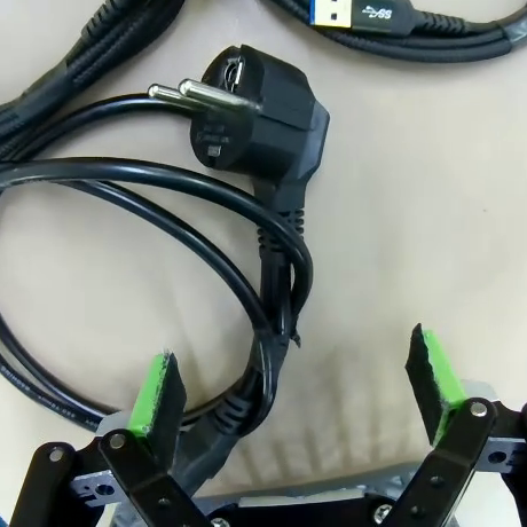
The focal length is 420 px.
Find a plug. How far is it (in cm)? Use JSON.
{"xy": [260, 120], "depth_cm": 10.8}
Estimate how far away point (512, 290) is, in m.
0.16
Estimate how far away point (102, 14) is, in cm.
11.1
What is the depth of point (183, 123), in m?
0.14
